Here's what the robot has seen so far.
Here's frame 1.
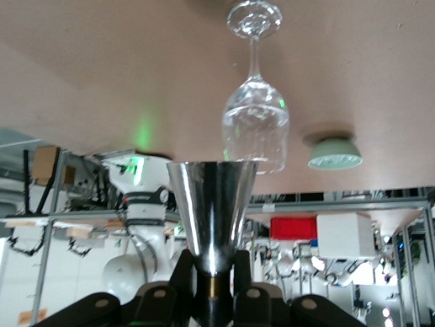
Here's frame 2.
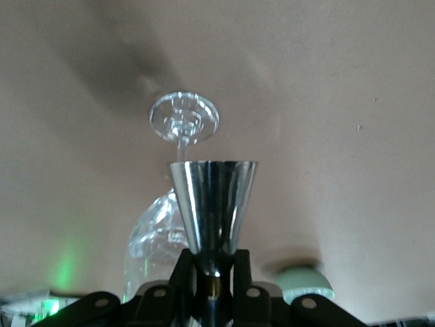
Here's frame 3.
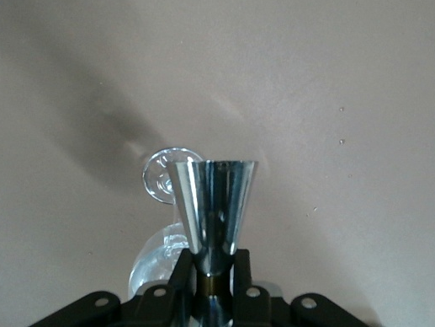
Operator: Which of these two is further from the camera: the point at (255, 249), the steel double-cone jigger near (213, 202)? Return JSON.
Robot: {"estimate": "point at (255, 249)"}
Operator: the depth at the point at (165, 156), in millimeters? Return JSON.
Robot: {"estimate_mm": 338}
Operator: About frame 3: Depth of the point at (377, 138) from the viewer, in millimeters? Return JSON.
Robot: {"estimate_mm": 366}
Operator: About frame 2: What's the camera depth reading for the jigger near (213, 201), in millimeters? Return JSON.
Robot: {"estimate_mm": 125}
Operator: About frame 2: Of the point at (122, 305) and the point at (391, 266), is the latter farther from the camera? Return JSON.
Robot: {"estimate": true}
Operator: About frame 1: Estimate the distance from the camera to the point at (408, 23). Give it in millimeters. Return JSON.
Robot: {"estimate_mm": 401}
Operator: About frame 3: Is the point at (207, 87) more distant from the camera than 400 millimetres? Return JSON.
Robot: {"estimate": false}
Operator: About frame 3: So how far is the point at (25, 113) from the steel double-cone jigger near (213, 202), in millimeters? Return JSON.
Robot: {"estimate_mm": 247}
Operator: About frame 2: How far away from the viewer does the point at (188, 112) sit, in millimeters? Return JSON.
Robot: {"estimate_mm": 319}
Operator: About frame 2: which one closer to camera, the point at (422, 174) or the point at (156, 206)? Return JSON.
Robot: {"estimate": "point at (156, 206)"}
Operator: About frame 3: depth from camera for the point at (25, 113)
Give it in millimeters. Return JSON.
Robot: {"estimate_mm": 297}
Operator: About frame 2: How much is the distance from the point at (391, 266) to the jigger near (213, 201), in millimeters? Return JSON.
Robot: {"estimate_mm": 729}
